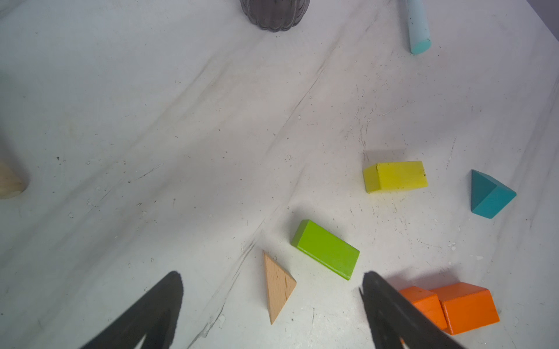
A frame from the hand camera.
1. If the hand keeps moving straight where it points, how far until the fingertips are level with the orange block at pixel (466,301)?
A) 0.033 m
B) 0.062 m
C) 0.116 m
B) 0.062 m
2. lateral offset of the yellow block at pixel (391,176) from the gripper fingers?
A) 0.133 m right
B) 0.133 m left
A) 0.133 m right
3. To have my jaws aim straight at the orange block at pixel (466,301), which way in my camera view: up or down?
A) up
B) down
B) down
4. Relative to the TCP, is the green block at pixel (313,240) off to the right?
A) No
B) Yes
B) Yes
5. is the gripper right of the orange block at pixel (466,301)
A) No
B) Yes
A) No
6. Does the ray from the fingers go within 0.05 m of the tan triangle at pixel (280,282)?
A) Yes
B) No
B) No
7. If I'm looking through this camera, how far away is the yellow block at pixel (391,176)?
A) 1.254 m
B) 0.225 m
C) 0.399 m
D) 0.707 m
B) 0.225 m
